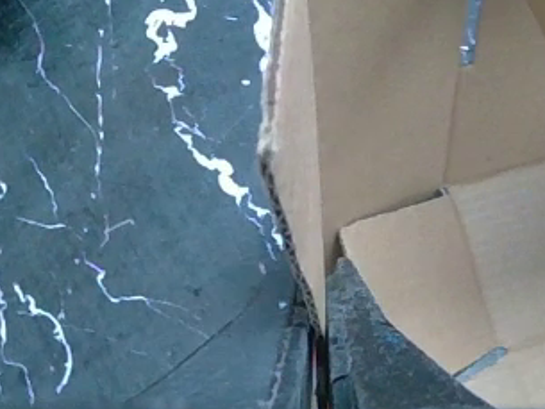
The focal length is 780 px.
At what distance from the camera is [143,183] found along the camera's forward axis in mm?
282

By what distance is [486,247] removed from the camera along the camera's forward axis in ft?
0.873

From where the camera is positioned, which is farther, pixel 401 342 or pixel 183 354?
pixel 183 354

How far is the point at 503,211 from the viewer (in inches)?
10.60

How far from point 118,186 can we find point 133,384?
0.070 m

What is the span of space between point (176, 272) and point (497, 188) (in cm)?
11.7

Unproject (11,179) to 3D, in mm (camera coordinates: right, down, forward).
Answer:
(-92, -9, 284)

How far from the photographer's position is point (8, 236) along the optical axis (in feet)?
0.906

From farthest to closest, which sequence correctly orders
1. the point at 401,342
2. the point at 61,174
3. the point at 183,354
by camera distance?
the point at 61,174, the point at 183,354, the point at 401,342

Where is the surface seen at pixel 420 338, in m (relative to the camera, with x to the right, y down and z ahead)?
(0.050, 0.045, 0.258)

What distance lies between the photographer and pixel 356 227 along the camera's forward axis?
271mm

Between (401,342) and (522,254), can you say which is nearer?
(401,342)

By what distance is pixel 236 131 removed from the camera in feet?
0.950

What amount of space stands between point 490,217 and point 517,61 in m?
0.072

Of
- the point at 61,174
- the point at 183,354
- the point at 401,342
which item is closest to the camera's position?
the point at 401,342

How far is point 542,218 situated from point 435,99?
82mm

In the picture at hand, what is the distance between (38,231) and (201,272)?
59 millimetres

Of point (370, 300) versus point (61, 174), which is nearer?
point (370, 300)

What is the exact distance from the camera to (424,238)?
268 mm

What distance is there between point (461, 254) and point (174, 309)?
10.1 cm

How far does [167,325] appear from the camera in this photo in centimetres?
26.5

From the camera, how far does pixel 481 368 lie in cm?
25.5

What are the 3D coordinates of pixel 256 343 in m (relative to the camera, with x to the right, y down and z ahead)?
(-0.002, 0.018, 0.101)
